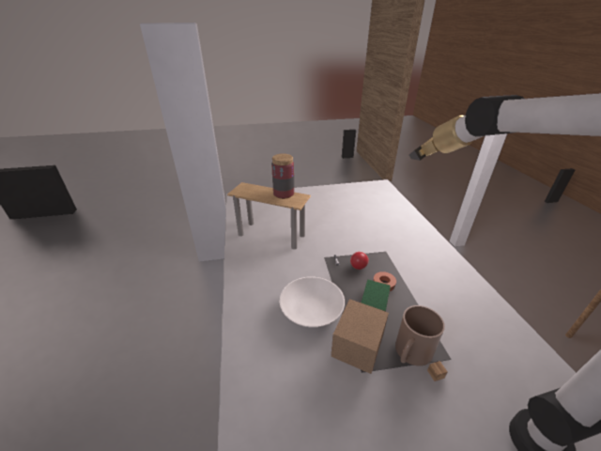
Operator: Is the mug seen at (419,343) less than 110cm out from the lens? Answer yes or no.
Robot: Yes.
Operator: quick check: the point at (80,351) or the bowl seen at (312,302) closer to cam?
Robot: The bowl seen at (312,302).
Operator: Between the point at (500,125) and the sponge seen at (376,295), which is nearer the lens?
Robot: The point at (500,125).
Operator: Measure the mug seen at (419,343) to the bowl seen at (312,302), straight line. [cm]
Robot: Roughly 30.0cm.
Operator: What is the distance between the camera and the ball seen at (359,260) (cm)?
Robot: Roughly 92.8cm.
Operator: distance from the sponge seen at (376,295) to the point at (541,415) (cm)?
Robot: Roughly 39.6cm.
